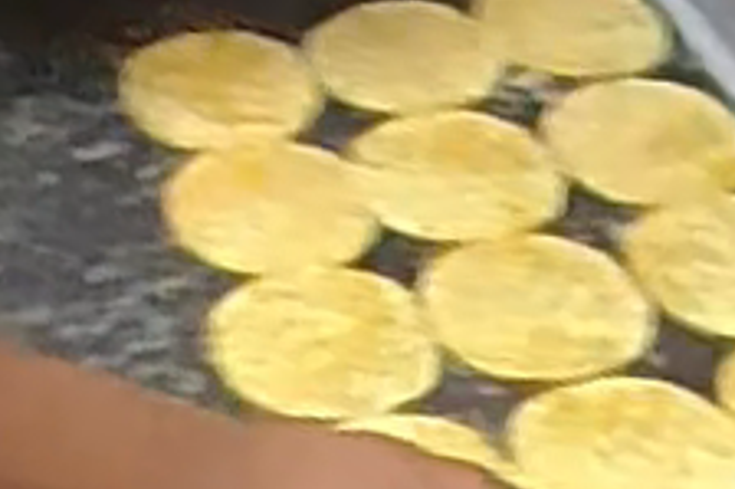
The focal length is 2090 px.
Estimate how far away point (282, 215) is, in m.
0.87
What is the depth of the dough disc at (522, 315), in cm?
82.2
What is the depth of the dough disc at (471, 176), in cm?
87.8
